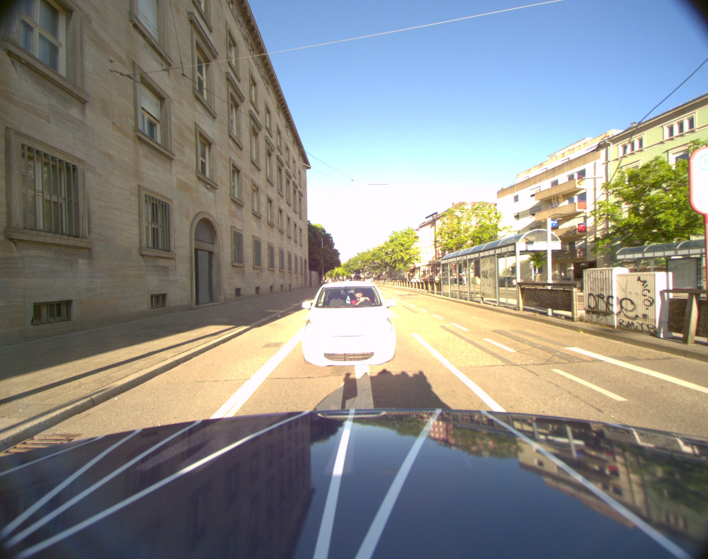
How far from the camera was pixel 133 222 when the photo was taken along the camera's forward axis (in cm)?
868

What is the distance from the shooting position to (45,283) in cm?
611

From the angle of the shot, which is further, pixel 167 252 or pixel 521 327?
pixel 167 252

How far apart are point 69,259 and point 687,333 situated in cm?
1384

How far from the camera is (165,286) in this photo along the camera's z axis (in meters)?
10.0

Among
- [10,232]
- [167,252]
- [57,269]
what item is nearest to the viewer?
[10,232]

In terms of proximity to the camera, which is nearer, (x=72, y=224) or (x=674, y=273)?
(x=72, y=224)

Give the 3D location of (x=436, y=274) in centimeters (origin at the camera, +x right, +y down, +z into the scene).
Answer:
(2012, -117, 6254)

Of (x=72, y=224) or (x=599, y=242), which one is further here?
(x=599, y=242)

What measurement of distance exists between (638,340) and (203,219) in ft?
52.3

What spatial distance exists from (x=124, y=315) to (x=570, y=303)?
44.4 feet

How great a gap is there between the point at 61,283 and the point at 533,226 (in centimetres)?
4589

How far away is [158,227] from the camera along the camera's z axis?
33.2ft

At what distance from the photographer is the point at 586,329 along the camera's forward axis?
6691 mm

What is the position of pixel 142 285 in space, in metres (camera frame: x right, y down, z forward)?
(-7.43, 0.20, 8.93)

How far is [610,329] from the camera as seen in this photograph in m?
6.15

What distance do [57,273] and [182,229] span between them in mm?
5143

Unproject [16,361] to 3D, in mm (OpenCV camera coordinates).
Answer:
(-6585, 1601, 4931)

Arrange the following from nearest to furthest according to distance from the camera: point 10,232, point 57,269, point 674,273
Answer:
1. point 10,232
2. point 57,269
3. point 674,273

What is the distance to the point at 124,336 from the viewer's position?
6973 millimetres

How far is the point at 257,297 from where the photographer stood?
19305 mm

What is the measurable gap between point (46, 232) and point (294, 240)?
25.6 metres

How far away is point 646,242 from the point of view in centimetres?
2264
